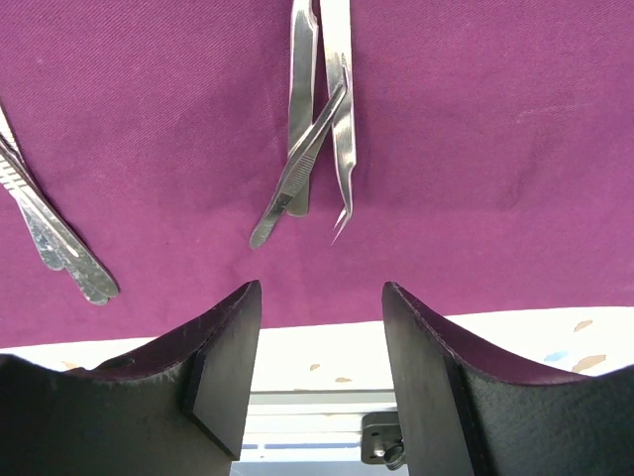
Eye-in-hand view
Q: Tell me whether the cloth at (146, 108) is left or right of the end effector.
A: Left
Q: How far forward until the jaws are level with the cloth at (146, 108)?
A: 5.3 cm
